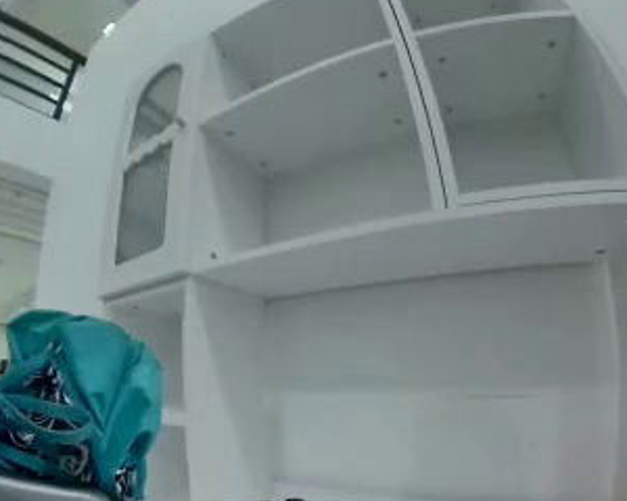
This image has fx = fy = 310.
Q: How far is pixel (172, 65) from me, looking through this camera?
1) 41.0 cm 2) 75.6 cm 3) 257.9 cm 4) 139.7 cm
A: 2)
Q: Who's closer to the camera, pixel (36, 124) or pixel (149, 259)?
1) pixel (36, 124) 2) pixel (149, 259)
A: 2)
Q: What depth does the camera see pixel (429, 178) at?
1) 21.3 cm 2) 138.4 cm 3) 74.2 cm 4) 39.8 cm
A: 4)
Q: Range to pixel (42, 94)?
1) 196.5 cm 2) 400.7 cm
A: 1)
Q: Could you check if pixel (423, 264) is closer to the camera than 20 cm?
1) No 2) Yes
A: 1)
